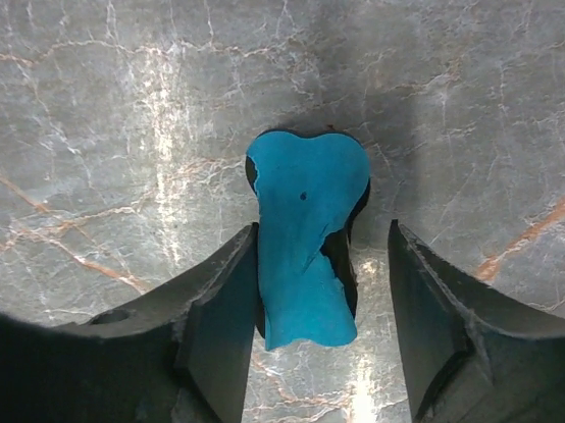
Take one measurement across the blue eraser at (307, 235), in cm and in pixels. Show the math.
Actual size ≈ 6.1 cm
Edges: (307, 137), (307, 340)
Apparent size = 340 − 137 = 203 px
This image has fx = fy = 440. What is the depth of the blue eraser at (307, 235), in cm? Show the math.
Depth = focal length × actual size ÷ apparent size = 440 × 6.1 ÷ 203 = 13.2 cm
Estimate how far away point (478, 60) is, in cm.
14.5
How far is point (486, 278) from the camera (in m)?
0.167
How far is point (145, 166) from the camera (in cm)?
15.2
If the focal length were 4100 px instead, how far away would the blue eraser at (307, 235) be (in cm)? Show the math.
Depth = focal length × actual size ÷ apparent size = 4100 × 6.1 ÷ 203 = 123.2 cm
